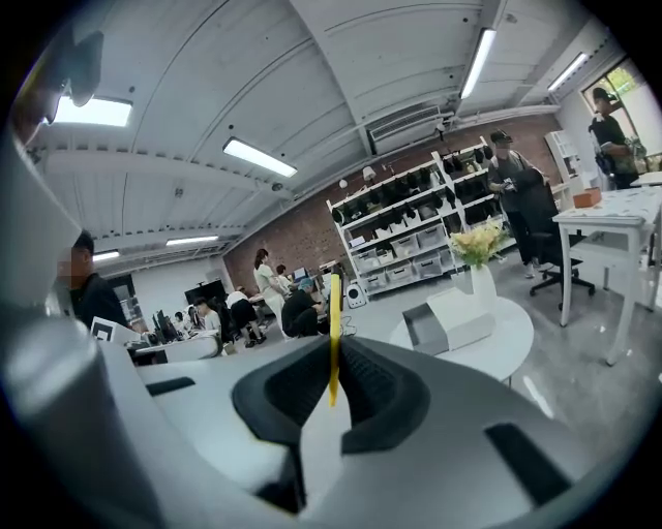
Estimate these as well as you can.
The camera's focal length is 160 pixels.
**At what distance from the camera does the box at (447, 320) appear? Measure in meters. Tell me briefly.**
About 0.40 meters.

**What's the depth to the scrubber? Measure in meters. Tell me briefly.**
I can't spot any scrubber.

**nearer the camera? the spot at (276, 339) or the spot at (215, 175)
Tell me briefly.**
The spot at (215, 175) is closer to the camera.

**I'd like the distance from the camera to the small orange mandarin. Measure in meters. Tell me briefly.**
This photo doesn't show any small orange mandarin.

